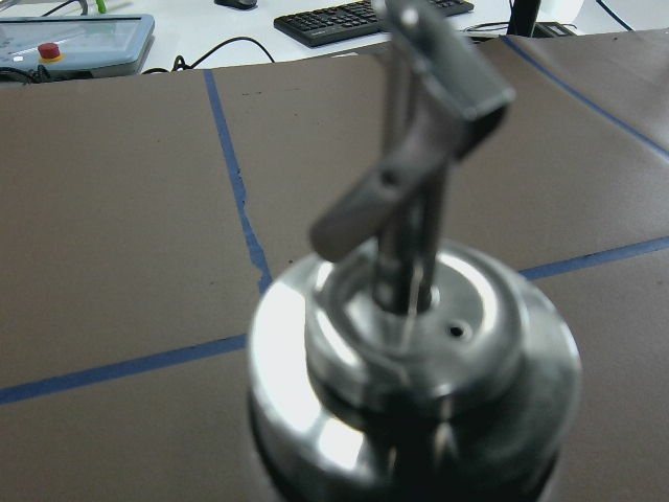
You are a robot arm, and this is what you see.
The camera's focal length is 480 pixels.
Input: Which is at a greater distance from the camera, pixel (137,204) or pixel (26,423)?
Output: pixel (137,204)
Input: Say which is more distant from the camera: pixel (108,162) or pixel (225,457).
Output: pixel (108,162)
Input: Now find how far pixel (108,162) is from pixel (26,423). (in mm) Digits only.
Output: 244
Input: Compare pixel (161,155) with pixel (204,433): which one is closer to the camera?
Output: pixel (204,433)
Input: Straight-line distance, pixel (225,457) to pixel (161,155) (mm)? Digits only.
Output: 288
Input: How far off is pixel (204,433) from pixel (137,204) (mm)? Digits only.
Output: 206
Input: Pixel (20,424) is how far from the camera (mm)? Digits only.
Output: 243
